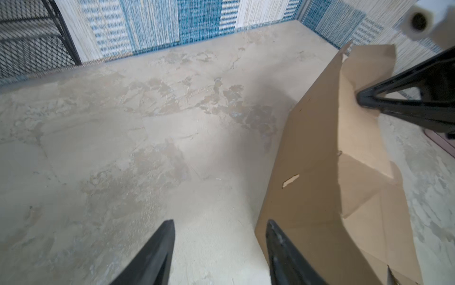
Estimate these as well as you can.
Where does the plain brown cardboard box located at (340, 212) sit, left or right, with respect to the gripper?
Right
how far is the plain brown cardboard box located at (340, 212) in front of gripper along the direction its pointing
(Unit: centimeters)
1.5 cm
